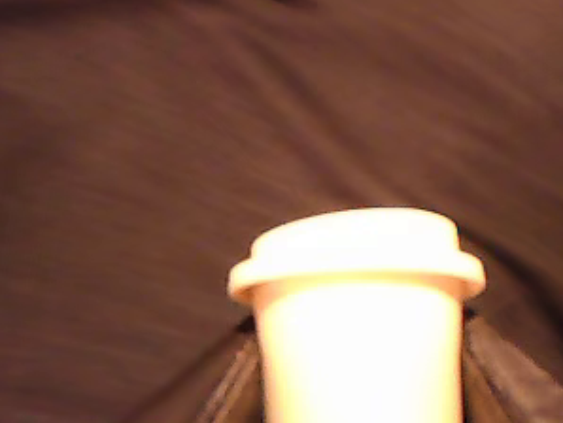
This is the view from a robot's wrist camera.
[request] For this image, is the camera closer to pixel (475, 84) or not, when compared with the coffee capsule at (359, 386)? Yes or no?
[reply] No.
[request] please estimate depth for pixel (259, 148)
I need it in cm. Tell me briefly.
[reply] The depth of pixel (259, 148) is 38.7 centimeters.
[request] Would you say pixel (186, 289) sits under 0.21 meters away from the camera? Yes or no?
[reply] No.
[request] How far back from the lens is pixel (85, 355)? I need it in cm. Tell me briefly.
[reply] Pixel (85, 355) appears at a camera distance of 33.2 centimeters.
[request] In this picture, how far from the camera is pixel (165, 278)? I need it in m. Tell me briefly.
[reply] The distance between the lens and pixel (165, 278) is 0.350 meters.
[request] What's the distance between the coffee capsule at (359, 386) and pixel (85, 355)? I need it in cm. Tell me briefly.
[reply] Measured in 3D, the distance from the coffee capsule at (359, 386) to pixel (85, 355) is 24.5 centimeters.
